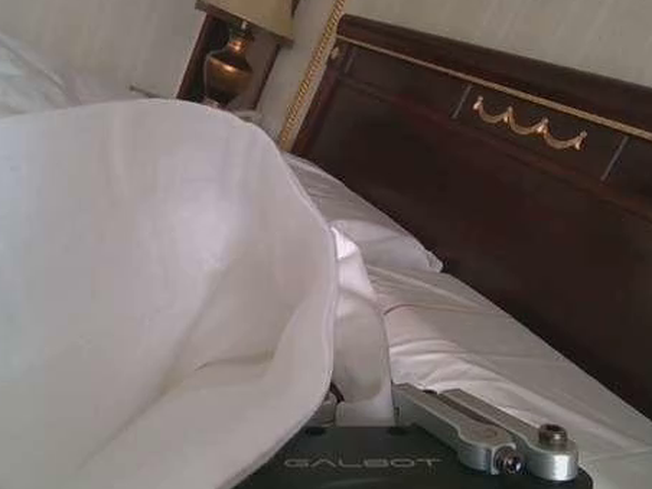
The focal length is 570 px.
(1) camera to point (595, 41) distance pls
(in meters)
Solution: 1.30 meters.
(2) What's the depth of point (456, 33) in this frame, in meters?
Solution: 1.67 meters.
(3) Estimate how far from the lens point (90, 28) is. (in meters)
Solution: 3.27 meters.
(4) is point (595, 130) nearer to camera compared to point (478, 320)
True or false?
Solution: False.
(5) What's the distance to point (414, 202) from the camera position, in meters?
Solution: 1.62 meters.
